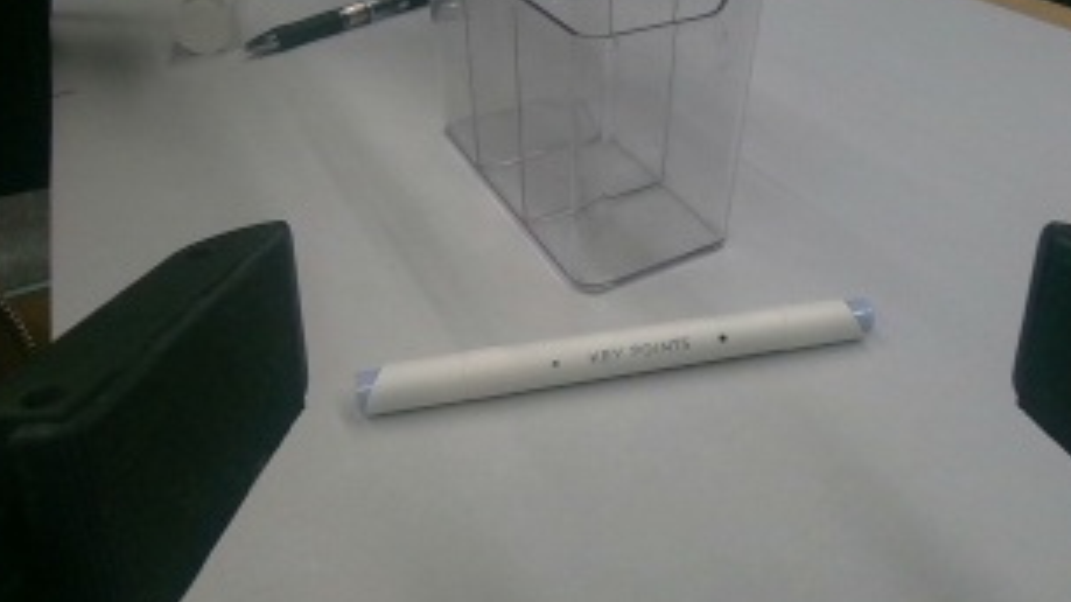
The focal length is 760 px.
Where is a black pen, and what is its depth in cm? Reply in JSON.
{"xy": [369, 12], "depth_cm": 42.4}
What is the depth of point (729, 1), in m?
0.206
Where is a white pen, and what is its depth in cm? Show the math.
Location: (488, 372)
Endpoints: (357, 393), (872, 312)
Size in the image = √((872 - 357)² + (393 - 312)²) = 521 px
Real size ≈ 14.6 cm
Depth = focal length · real size / size in the image = 760 · 14.6 / 521 = 21.3 cm
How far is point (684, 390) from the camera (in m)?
0.208
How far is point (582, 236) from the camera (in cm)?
22.9
